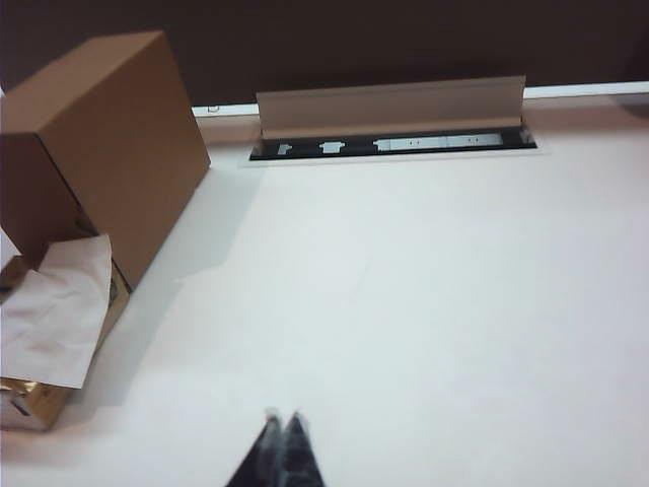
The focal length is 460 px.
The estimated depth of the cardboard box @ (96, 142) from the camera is 15.7 inches.
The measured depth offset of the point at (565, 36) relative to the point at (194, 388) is 9.8 inches.
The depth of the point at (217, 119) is 29.1 inches.
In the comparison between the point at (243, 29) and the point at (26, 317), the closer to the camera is the point at (26, 317).
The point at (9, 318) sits 13.8 inches from the camera.
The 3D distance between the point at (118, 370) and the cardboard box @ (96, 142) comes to 7.6 inches.
